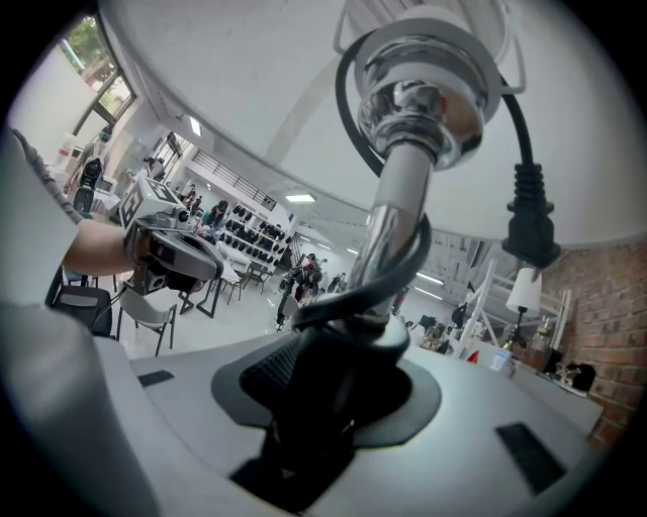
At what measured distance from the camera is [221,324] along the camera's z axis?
6.394 feet

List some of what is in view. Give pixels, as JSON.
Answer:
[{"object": "chrome lamp stem", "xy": [396, 217]}]

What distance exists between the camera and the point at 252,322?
2.463m

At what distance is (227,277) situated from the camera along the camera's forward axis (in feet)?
6.009

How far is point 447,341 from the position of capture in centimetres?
115.3

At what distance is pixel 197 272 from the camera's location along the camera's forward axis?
0.149 metres

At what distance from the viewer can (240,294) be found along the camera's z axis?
9.947 ft

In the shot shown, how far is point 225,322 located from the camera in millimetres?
2047

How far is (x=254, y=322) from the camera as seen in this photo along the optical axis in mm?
2509
